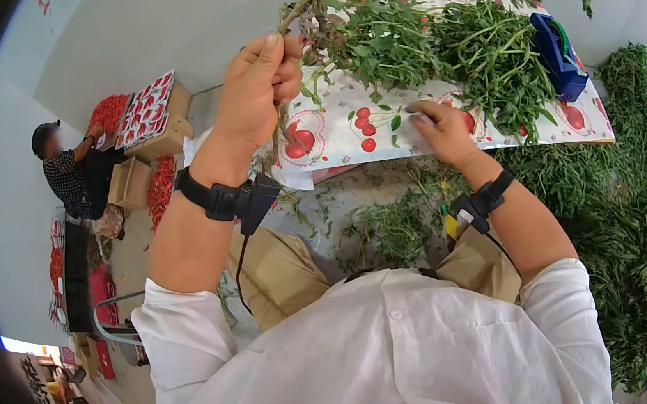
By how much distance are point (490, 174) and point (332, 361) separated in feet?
0.975

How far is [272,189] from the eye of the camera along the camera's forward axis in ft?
0.934

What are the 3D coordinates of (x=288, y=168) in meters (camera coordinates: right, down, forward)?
(-0.064, -0.062, 0.459)

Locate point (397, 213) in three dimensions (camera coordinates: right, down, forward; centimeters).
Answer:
(26.3, 4.2, 86.6)

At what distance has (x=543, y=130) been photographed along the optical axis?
336 mm

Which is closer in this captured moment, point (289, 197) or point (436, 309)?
point (436, 309)

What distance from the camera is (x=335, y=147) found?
43.7 centimetres

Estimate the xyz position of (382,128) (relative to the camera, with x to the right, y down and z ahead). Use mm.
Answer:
(102, -130, 421)

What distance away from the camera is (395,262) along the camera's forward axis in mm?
827

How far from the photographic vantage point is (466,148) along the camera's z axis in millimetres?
292

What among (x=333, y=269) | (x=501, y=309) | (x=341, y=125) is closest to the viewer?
(x=501, y=309)

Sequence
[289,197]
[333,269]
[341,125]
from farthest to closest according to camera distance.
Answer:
[289,197] → [333,269] → [341,125]

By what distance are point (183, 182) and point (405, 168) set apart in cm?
82.5

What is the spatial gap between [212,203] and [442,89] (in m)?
0.438

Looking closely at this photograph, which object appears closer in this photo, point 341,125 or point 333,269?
point 341,125

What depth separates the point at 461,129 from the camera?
0.970 feet

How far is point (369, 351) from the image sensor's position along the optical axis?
19.7cm

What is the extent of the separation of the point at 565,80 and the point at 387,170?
0.700 meters

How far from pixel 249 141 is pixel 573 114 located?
2.017 ft

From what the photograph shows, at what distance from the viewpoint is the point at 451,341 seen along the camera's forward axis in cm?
18.1

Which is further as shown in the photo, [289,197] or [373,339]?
[289,197]

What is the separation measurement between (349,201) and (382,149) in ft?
1.733

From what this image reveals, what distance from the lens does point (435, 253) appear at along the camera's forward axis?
79.9 cm
